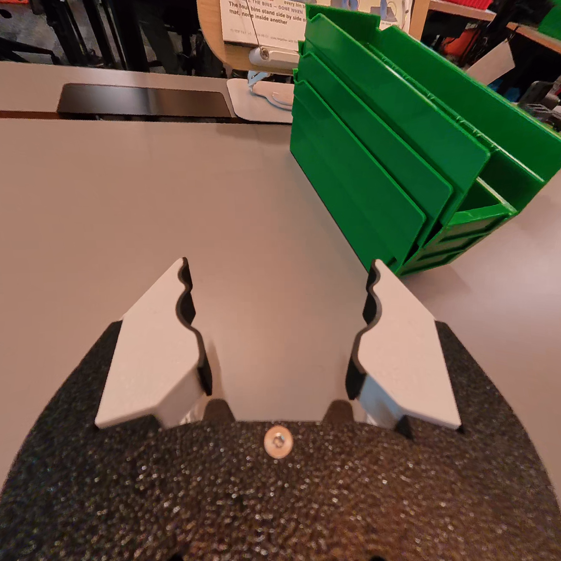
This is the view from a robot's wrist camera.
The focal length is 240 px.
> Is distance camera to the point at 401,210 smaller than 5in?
No.
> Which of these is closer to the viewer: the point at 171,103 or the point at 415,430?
The point at 415,430.
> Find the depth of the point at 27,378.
6.9in.
